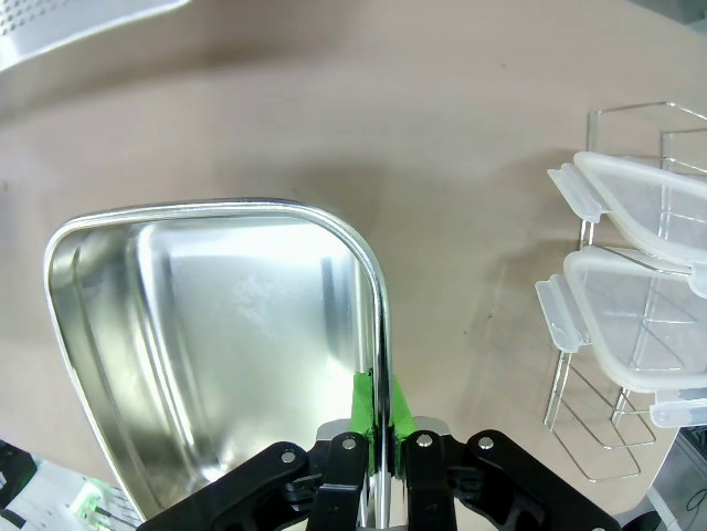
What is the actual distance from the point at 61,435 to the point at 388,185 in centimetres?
53.1

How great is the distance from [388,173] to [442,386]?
7.62 inches

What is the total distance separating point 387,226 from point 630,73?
265 mm

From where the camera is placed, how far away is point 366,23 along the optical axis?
273 mm

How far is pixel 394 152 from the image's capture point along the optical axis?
29.9 cm

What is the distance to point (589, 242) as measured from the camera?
30.5 centimetres

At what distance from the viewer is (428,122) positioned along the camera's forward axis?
0.955ft

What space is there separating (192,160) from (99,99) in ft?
0.41

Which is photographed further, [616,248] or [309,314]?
[616,248]

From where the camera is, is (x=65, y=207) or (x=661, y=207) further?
(x=65, y=207)

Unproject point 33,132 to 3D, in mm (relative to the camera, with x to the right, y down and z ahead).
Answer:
(-341, -152, 309)

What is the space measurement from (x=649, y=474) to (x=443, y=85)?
1.704 ft

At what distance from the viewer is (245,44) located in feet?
0.93

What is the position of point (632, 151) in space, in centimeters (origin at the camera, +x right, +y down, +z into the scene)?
(24.5, -10.9, 28.0)

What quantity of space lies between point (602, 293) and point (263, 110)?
333 millimetres

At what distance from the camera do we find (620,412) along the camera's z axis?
0.35 m

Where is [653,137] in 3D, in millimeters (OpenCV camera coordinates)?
(271, -124, 274)

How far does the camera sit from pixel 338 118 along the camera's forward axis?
11.62 inches

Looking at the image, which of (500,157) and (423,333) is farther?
(423,333)

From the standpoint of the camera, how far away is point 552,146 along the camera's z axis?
287 millimetres

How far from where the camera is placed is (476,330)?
1.091ft
